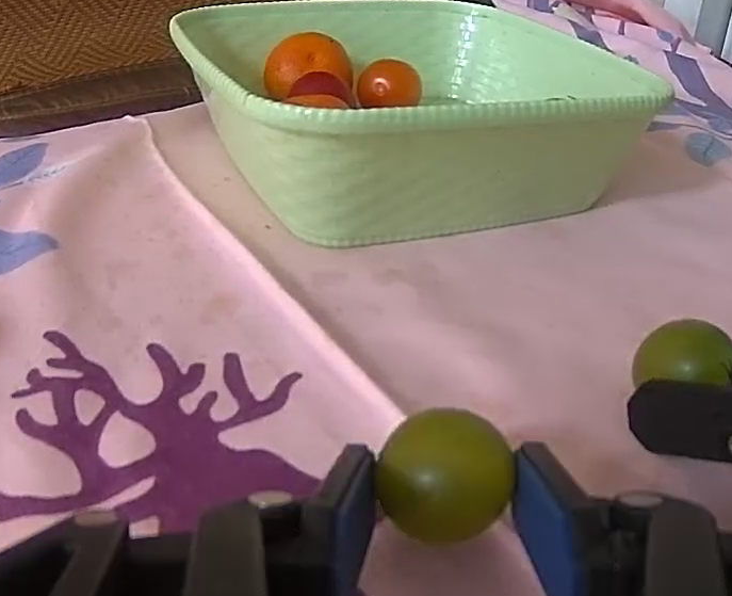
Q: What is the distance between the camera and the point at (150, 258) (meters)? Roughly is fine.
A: around 0.25 m
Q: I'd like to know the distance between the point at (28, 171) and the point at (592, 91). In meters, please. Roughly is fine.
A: around 0.25 m
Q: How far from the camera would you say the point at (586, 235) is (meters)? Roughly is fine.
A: around 0.29 m
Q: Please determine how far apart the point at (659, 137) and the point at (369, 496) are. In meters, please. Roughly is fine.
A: around 0.31 m
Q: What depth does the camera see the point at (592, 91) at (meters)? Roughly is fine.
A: around 0.33 m
